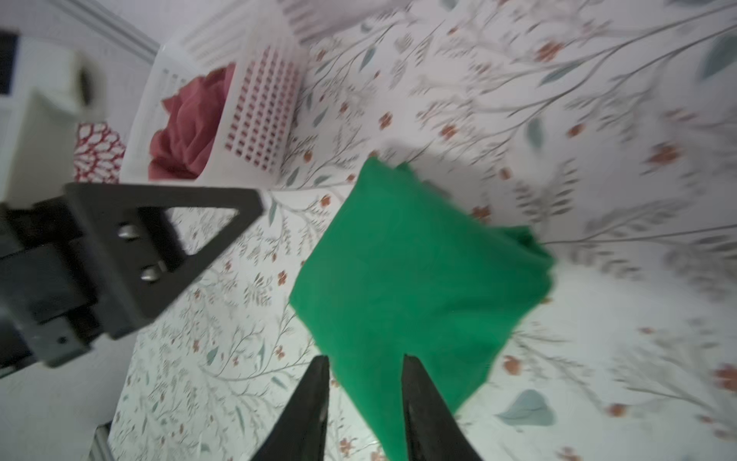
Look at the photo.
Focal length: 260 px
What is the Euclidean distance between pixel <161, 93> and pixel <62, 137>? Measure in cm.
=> 43.0 cm
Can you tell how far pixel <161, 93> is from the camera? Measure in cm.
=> 47.0 cm
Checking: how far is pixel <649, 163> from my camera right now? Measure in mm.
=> 158 mm
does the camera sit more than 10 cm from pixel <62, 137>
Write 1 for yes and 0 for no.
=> 1
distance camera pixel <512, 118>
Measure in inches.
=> 8.2 in
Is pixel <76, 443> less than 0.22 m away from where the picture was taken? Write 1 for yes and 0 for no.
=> 0
